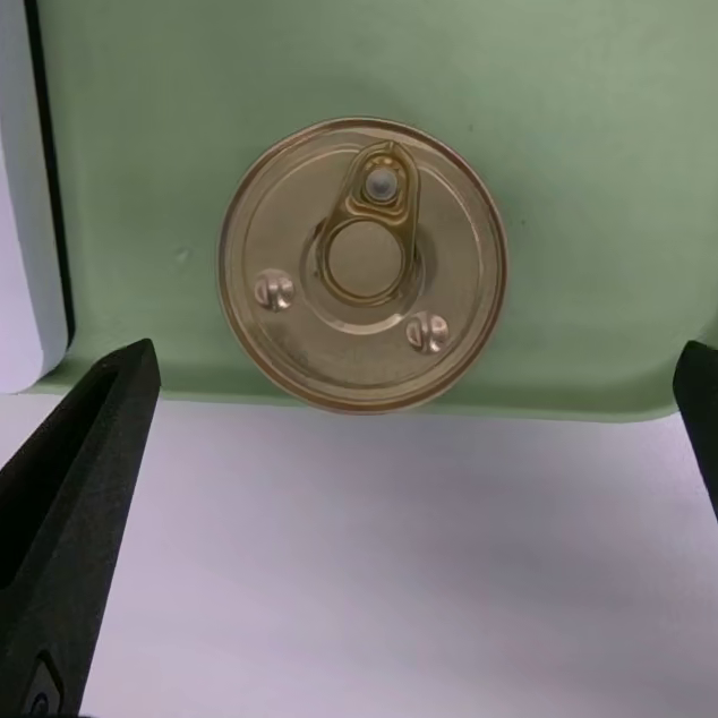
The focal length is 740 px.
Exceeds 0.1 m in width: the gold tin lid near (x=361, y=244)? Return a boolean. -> False
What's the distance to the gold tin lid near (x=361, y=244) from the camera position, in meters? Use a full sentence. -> The camera is separated from the gold tin lid near (x=361, y=244) by 0.163 m.
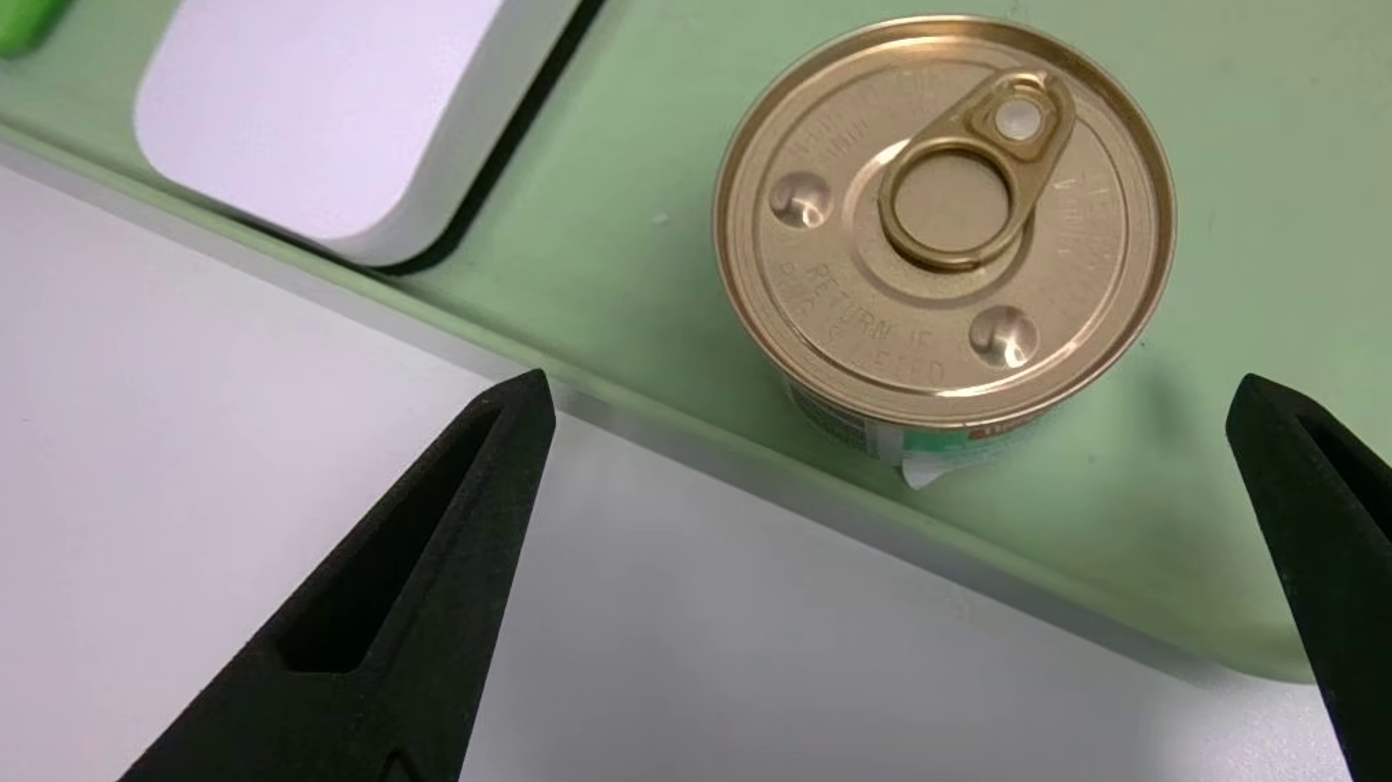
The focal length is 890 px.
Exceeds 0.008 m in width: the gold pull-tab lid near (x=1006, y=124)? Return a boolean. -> True
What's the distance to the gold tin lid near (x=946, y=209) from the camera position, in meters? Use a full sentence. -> The camera is separated from the gold tin lid near (x=946, y=209) by 0.122 m.
